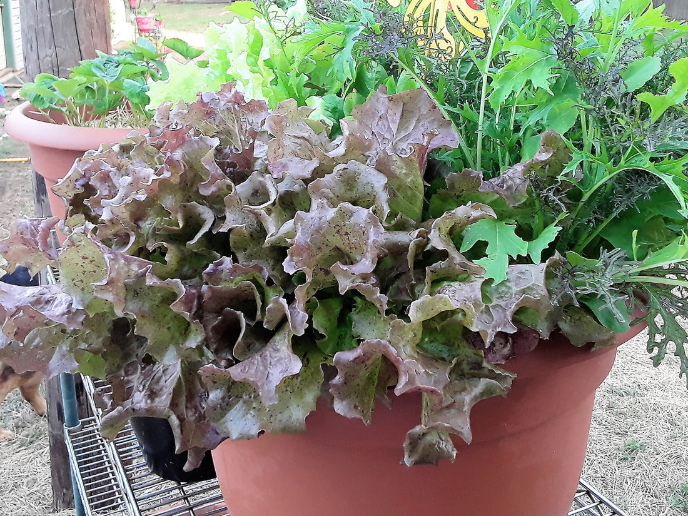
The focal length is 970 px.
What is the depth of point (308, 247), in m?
0.774
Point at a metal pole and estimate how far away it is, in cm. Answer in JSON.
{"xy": [74, 423], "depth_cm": 117.3}
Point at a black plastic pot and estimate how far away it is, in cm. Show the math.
Position in the image: (166, 453)
Edge pixels: (131, 419), (210, 480)
Apparent size = √((210 - 131)² + (480 - 419)²) = 100 px
True size ≈ 10.4 cm
Distance = focal length · true size / apparent size = 970 · 10.4 / 100 = 100.9 cm
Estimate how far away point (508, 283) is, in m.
0.786
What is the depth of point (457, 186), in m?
0.837
